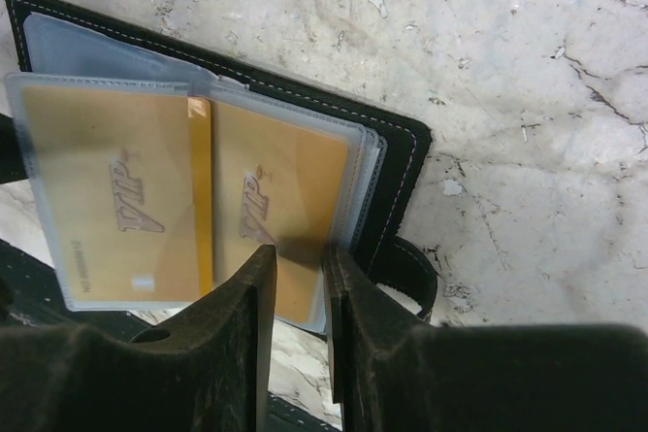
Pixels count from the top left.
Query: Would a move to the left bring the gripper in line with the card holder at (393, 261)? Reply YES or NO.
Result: NO
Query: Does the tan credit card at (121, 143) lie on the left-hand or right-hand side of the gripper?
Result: left
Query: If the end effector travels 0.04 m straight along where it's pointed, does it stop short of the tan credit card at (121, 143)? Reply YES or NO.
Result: NO
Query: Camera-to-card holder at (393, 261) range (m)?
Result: 0.145
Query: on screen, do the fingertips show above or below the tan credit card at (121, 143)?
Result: below
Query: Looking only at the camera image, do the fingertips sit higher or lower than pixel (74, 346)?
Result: higher
